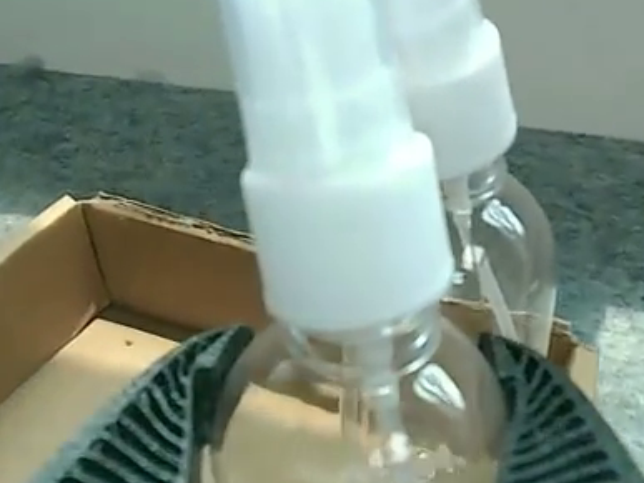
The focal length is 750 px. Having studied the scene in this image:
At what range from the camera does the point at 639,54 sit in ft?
0.988

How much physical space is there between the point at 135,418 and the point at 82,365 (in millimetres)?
130

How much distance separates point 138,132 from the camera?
1.081 ft

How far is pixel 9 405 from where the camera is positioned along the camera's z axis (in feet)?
0.693

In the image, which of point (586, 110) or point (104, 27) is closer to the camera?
point (586, 110)

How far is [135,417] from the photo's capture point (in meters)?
0.101

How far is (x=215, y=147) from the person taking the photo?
1.048 feet

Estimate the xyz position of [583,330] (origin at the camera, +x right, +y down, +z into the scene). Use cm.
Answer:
(8.2, 2.8, 23.5)

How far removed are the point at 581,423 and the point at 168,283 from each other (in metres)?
0.152

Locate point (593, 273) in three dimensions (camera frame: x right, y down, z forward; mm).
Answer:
(93, 11, 256)

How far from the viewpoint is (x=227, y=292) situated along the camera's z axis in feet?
0.717

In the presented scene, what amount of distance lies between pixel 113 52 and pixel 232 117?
0.072 m

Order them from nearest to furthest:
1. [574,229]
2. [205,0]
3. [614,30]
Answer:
[574,229] < [614,30] < [205,0]

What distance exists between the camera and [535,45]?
31.0cm

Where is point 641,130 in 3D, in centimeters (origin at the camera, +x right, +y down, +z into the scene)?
(13.9, -4.8, 32.0)

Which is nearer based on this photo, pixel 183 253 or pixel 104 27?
pixel 183 253

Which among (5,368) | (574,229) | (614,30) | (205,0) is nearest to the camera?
(5,368)

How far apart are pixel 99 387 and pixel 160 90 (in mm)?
183

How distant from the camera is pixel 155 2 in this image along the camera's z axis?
34.2cm

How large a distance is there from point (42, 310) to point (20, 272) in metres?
0.015

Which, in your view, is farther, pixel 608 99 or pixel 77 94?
pixel 77 94

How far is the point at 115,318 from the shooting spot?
0.236 metres
